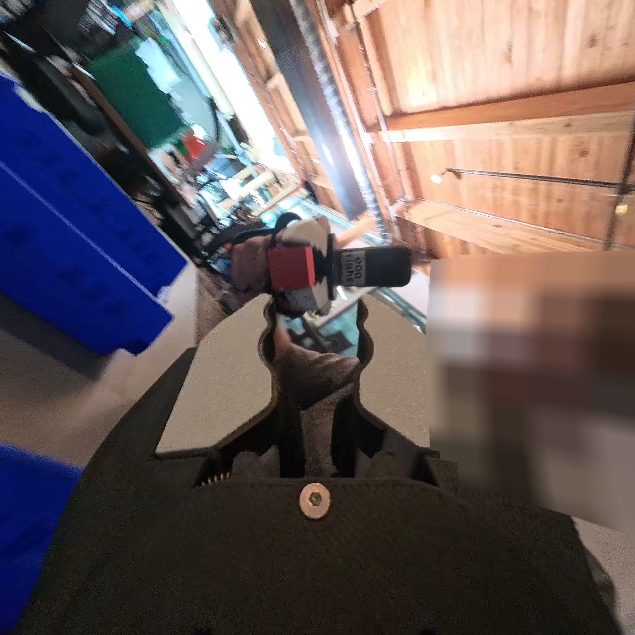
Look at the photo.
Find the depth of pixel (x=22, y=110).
approximately 0.331 meters
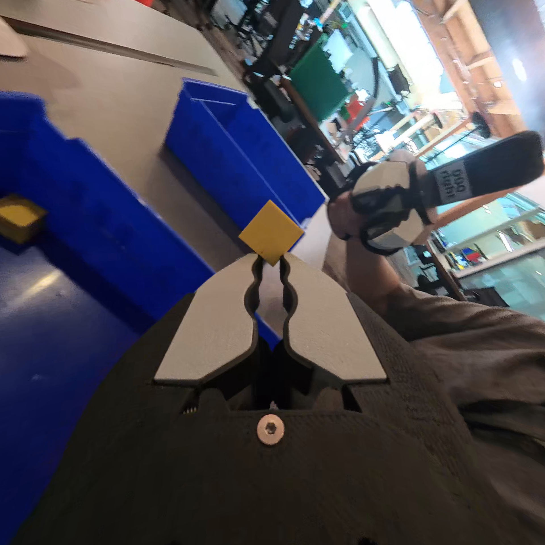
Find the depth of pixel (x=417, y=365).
approximately 0.067 meters
